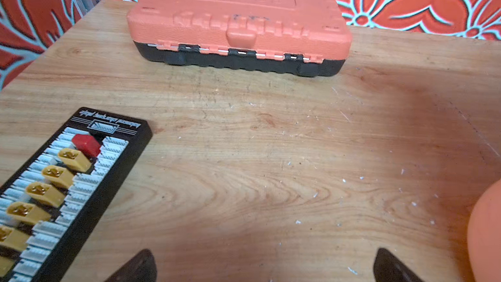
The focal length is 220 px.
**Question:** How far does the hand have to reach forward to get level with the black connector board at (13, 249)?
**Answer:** roughly 0.028 m

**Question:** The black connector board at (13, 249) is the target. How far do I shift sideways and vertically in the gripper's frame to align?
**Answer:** 0.154 m left, 0.031 m down

